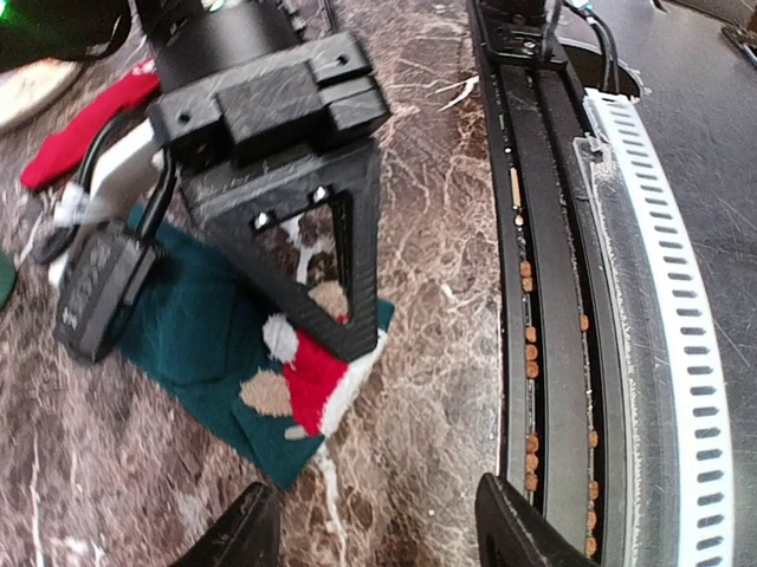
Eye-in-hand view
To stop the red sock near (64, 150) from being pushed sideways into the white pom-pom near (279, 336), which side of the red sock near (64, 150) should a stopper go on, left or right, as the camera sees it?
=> Right
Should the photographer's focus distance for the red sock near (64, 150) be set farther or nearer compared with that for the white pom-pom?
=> Farther
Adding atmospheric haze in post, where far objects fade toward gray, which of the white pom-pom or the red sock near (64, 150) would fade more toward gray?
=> The red sock
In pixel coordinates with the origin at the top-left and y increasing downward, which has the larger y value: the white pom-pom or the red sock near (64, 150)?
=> The white pom-pom
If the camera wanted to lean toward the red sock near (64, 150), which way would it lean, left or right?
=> Left
